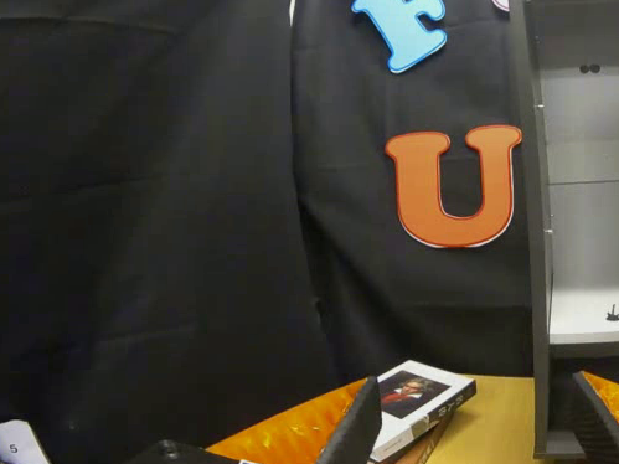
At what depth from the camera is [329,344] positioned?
42.49 inches

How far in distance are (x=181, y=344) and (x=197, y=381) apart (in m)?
0.11

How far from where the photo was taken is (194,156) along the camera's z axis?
871 millimetres

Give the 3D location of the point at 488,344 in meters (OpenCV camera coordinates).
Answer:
(0.386, 0.301, 0.809)

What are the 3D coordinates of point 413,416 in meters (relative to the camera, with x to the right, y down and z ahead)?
(0.133, 0.328, 0.549)

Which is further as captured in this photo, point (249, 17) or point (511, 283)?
point (249, 17)

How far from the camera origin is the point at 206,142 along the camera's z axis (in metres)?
0.88

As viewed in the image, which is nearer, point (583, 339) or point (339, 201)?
point (583, 339)

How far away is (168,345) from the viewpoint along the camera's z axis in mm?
878

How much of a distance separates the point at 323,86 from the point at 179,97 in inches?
14.40

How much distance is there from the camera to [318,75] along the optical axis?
953 millimetres

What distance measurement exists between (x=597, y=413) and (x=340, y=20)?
108.7cm

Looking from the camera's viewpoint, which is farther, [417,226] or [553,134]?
[417,226]

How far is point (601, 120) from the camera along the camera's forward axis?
0.47m

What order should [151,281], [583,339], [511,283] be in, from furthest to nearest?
[151,281] > [511,283] > [583,339]

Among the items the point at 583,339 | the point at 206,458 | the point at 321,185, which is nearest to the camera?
the point at 206,458

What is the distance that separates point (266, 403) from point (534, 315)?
850mm

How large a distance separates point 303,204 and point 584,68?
2.375ft

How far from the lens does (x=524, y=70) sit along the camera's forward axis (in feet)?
0.96

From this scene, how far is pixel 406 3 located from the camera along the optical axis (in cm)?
82.0

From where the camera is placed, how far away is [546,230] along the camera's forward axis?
321 mm

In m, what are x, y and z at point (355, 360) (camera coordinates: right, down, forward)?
(0.102, 0.397, 1.046)

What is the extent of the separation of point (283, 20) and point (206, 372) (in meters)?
1.00
